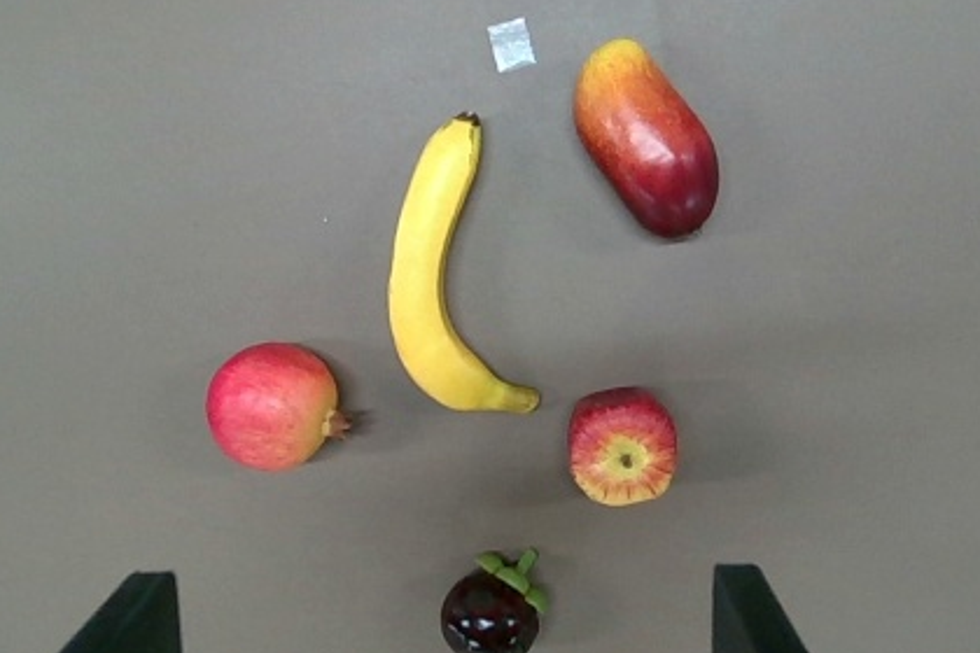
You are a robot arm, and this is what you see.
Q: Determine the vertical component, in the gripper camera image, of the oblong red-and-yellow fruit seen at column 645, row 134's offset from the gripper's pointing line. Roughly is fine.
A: up: 10 centimetres
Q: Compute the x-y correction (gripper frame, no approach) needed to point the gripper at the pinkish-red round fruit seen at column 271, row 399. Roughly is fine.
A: left: 13 centimetres / down: 6 centimetres
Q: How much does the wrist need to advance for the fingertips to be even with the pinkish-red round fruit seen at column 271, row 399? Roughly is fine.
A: 36 centimetres
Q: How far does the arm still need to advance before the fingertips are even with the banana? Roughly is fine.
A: 39 centimetres
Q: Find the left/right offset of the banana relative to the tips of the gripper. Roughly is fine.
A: left: 3 centimetres
